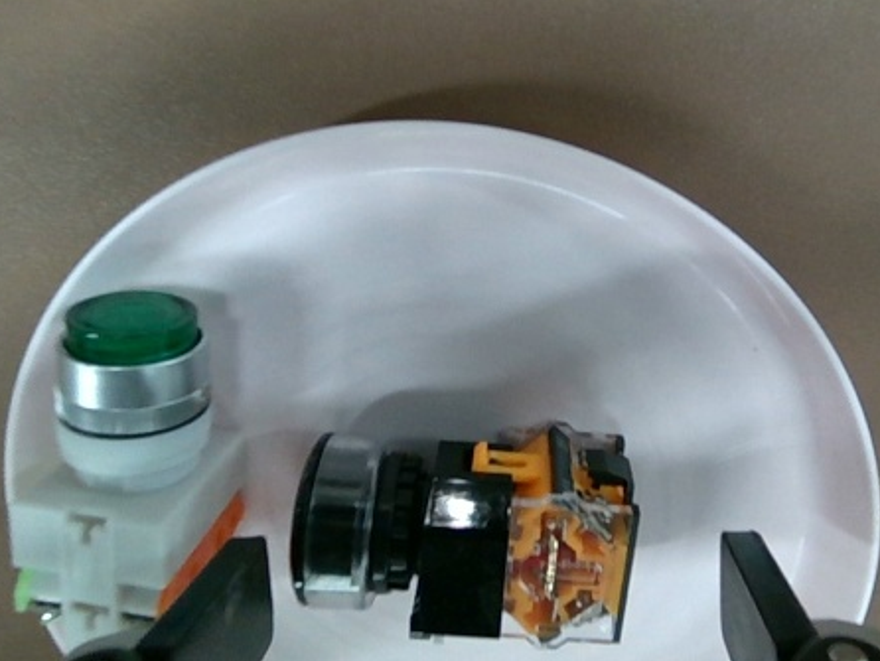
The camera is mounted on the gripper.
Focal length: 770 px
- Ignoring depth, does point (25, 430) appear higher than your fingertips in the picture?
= yes
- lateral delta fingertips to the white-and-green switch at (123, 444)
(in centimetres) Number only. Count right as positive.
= -7.0
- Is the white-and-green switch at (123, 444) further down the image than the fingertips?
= no
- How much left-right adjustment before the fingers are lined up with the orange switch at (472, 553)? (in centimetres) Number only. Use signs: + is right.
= -0.4
